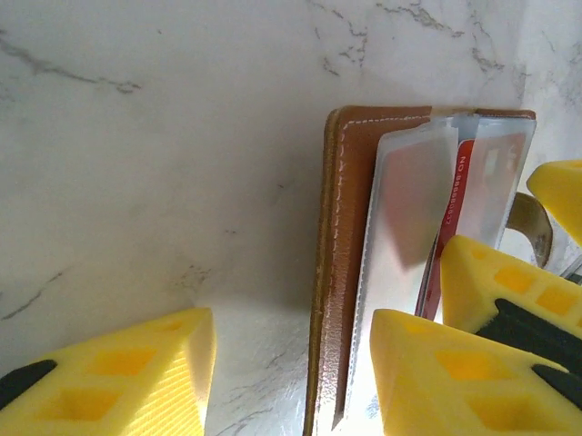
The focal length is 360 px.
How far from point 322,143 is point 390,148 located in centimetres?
1.9

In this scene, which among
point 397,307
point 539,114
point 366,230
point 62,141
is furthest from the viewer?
point 539,114

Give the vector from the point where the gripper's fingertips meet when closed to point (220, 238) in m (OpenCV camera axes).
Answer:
(-0.018, -0.024, -0.008)

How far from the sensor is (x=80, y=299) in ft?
0.231

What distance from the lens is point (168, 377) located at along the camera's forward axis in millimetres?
64

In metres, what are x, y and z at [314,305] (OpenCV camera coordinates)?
(0.007, 0.027, 0.108)

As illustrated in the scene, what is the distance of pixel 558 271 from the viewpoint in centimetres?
35.6

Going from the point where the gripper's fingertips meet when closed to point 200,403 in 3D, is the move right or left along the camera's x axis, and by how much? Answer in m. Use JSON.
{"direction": "left", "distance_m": 0.022}

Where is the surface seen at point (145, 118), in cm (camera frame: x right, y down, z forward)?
(-2.7, -1.9, 6.7)

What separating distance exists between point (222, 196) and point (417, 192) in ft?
0.220

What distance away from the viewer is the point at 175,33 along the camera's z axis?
66mm

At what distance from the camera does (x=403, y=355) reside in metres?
0.071

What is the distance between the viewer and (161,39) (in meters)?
0.065

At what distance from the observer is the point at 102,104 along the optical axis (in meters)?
0.062

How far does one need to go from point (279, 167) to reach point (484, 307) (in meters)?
0.076

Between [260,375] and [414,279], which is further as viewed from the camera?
[414,279]

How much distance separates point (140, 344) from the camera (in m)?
0.071

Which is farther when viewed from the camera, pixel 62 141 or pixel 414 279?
pixel 414 279

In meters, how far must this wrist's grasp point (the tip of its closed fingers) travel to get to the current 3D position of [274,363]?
0.028

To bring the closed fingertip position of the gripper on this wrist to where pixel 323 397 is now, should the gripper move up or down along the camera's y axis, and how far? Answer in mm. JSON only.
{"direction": "down", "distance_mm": 30}

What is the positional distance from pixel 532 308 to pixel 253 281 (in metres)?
0.083

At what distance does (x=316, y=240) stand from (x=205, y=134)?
49mm

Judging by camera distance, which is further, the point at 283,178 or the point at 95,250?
the point at 283,178

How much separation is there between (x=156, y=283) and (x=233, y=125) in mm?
39

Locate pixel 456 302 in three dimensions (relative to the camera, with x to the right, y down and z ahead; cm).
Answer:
(5.9, 3.1, 12.6)

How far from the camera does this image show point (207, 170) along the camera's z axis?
79 millimetres

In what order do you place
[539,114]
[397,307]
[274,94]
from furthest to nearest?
[539,114] → [397,307] → [274,94]
